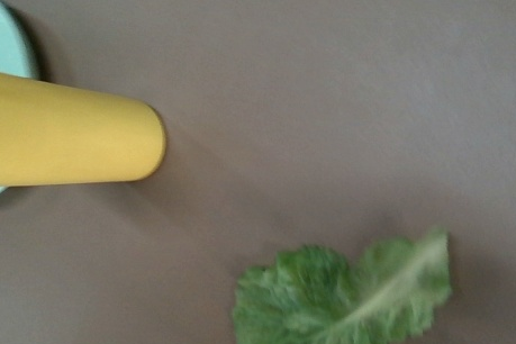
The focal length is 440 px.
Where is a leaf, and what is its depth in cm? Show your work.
Location: (318, 319)
Endpoints: (238, 341), (433, 316)
Apparent span = sqrt((433 - 238)^2 + (341 - 316)^2) = 197 px
True span ≈ 13.8 cm
Distance from the camera = focal length * true span / apparent span = 440 * 13.8 / 197 = 30.8 cm
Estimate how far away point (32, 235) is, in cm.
40.3
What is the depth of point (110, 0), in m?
0.340
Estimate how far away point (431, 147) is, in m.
0.265
